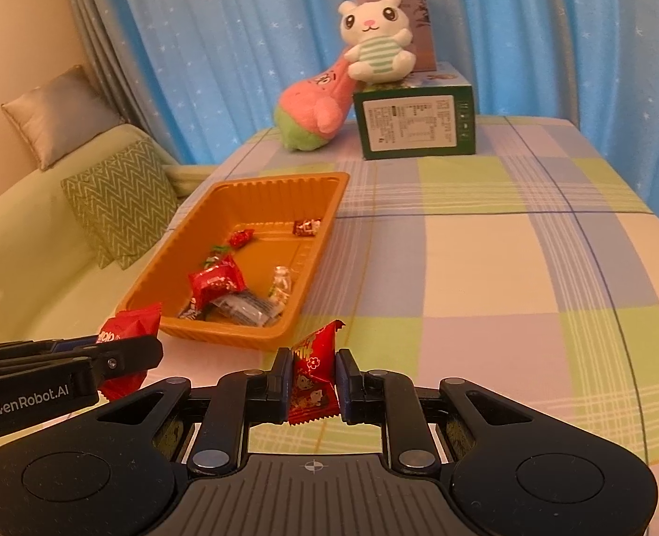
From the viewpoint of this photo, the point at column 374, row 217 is 48.3 cm away.
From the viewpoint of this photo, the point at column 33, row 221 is 94.2 cm away.
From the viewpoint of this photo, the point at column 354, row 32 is 51.7 cm away.
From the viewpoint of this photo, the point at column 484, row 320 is 32.5 cm away.
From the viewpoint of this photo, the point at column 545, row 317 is 30.8 cm away.
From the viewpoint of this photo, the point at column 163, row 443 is 6.3 cm away.
